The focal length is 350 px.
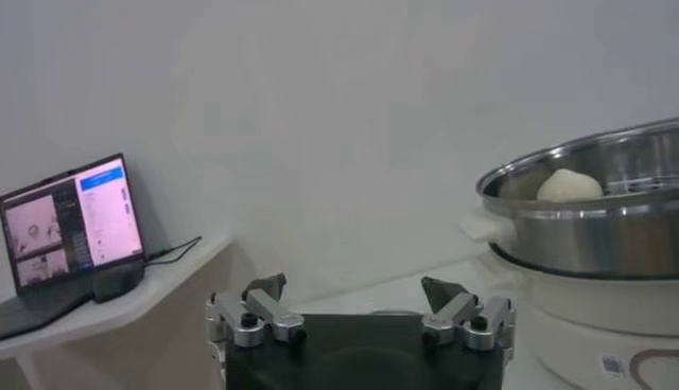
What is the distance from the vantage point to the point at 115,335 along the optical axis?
89.7 centimetres

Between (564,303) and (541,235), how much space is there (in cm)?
7.3

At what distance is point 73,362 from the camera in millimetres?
926

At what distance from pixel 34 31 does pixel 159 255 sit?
55.9 cm

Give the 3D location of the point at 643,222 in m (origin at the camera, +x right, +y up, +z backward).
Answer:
(0.227, -0.019, -0.259)

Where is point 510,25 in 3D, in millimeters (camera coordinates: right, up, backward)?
(317, 319, -646)

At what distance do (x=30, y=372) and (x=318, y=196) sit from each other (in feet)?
3.122

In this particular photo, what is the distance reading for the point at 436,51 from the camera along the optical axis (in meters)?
0.672

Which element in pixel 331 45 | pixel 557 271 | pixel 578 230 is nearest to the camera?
pixel 578 230

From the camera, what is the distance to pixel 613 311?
0.296 m

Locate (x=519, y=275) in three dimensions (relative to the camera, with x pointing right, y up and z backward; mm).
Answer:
(181, -80, -353)

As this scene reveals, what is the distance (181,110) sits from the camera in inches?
29.78

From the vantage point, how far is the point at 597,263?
28.5 cm

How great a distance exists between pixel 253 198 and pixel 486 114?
520mm

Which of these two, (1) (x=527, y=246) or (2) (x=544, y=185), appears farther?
(2) (x=544, y=185)

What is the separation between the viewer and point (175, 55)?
0.733 m

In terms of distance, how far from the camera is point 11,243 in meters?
0.843

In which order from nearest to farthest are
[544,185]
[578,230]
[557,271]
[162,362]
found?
[578,230] < [557,271] < [544,185] < [162,362]

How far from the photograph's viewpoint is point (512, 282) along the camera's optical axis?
1.167 ft

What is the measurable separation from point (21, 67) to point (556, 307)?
1.098 metres

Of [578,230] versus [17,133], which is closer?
[578,230]

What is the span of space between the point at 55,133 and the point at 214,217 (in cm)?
41.8

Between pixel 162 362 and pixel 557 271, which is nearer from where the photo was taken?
pixel 557 271
